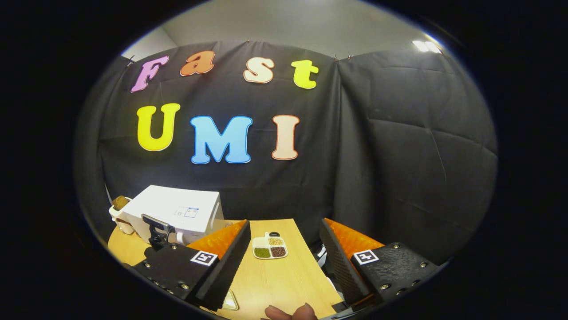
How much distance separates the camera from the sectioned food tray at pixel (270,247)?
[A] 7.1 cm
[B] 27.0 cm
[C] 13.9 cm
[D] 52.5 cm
[D]
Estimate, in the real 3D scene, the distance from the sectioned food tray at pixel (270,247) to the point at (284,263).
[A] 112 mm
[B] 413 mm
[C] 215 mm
[A]
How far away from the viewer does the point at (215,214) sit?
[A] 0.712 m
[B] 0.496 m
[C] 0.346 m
[B]
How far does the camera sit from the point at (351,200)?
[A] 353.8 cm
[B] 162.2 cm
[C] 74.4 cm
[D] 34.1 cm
[C]
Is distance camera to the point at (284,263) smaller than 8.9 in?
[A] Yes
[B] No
[B]
